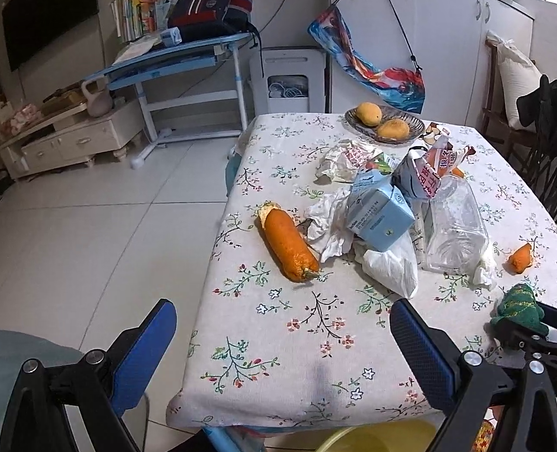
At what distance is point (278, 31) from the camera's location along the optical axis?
114.3cm

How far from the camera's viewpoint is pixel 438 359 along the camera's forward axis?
0.213ft

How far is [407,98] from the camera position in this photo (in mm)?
1067

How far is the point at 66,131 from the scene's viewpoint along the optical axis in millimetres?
1206

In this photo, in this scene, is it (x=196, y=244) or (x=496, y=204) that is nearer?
(x=496, y=204)

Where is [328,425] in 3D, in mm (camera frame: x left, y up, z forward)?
(-39, -157, 164)

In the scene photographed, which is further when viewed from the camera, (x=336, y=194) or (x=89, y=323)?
(x=89, y=323)

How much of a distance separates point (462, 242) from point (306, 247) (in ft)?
0.479

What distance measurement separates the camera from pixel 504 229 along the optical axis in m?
0.253

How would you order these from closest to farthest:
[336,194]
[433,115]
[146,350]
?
[146,350], [336,194], [433,115]

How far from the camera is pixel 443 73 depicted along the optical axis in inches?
38.80

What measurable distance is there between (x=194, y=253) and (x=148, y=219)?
1.000ft

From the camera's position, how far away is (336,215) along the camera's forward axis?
247 mm

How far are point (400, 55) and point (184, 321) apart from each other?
138.6 cm

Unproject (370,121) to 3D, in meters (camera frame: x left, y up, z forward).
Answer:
(-0.169, 0.192, 0.441)

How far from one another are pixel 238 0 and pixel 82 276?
1.253 metres

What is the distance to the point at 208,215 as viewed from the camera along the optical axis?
985 mm

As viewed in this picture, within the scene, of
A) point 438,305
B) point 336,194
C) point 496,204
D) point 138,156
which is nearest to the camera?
point 438,305

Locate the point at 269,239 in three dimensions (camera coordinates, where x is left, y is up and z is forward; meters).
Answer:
(0.008, -0.013, 0.256)

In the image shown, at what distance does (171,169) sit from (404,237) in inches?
48.86

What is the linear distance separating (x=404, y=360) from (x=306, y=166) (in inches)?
10.95

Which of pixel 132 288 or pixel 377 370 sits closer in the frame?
pixel 377 370

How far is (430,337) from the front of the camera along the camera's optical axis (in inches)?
2.98
